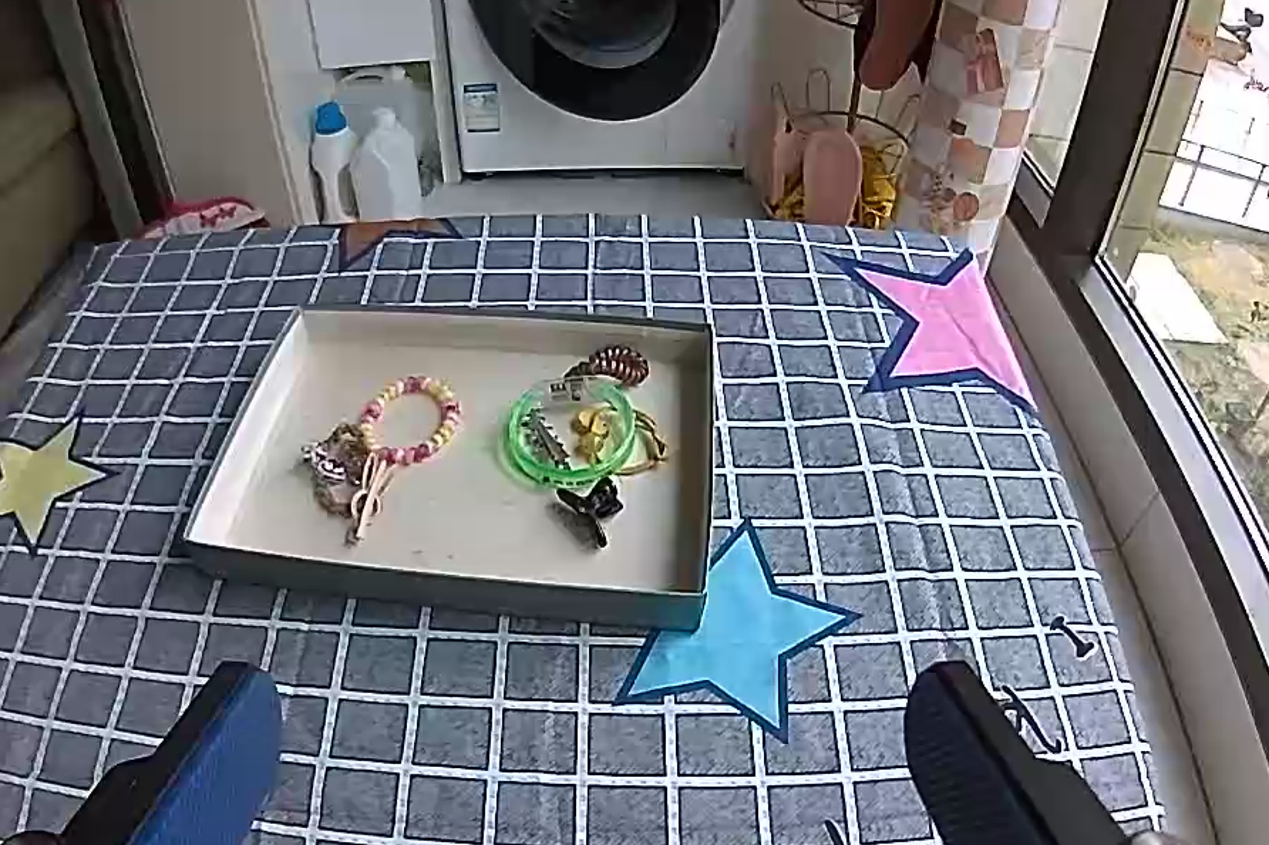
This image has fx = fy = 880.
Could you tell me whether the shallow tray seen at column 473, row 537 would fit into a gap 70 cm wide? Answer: Yes.
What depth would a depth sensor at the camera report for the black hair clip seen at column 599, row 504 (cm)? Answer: Approximately 48.8 cm.
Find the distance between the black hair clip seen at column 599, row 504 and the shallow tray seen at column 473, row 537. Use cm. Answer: Approximately 7.4 cm.
